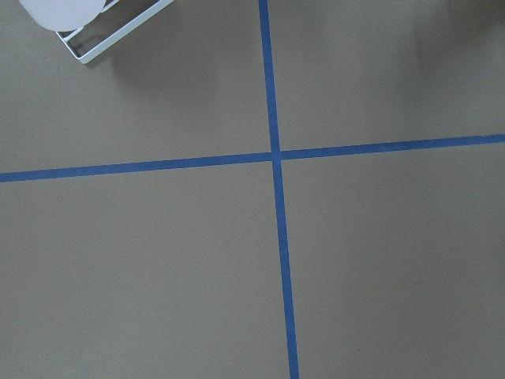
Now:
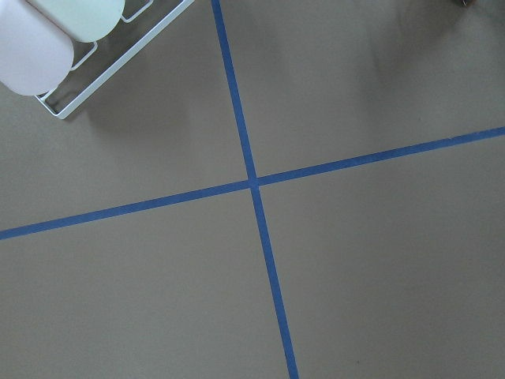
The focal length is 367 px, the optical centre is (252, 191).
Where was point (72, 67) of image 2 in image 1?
[103, 8]
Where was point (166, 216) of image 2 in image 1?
[181, 179]
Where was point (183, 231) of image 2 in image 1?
[197, 197]
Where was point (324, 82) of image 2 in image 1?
[363, 60]
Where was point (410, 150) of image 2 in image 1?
[442, 143]
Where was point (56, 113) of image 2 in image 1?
[78, 56]
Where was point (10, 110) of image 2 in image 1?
[29, 46]
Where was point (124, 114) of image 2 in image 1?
[149, 67]
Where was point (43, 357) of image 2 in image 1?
[38, 307]
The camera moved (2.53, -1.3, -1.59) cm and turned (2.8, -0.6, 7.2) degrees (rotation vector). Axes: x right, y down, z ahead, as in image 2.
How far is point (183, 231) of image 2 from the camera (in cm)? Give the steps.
Same point in image 1: (197, 197)
Lens distortion: small
Without the rotation = (197, 197) rotated by (-2.8, 0.6, -7.2) degrees = (203, 222)
Disparity in x = 203 − 183 = 20 px
Pixels from centre = 203 − 252 = -49 px
Depth = (focal length × move right − pixels from centre × move ahead) / disparity = (367 × 2.53 − (-49) × (-1.59)) / 20 = (928.51 − 77.91) / 20 = 850.6 / 20 = 42.5 cm
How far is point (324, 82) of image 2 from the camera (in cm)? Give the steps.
Same point in image 1: (363, 60)
Lens distortion: small
Without the rotation = (363, 60) rotated by (-2.8, 0.6, -7.2) degrees = (349, 67)
Disparity in x = 349 − 324 = 25 px
Pixels from centre = 349 − 252 = 97 px
Depth = (focal length × move right − pixels from centre × move ahead) / disparity = (367 × 2.53 − 97 × (-1.59)) / 25 = (928.51 − (-154.23)) / 25 = 1082.74 / 25 = 43.3 cm
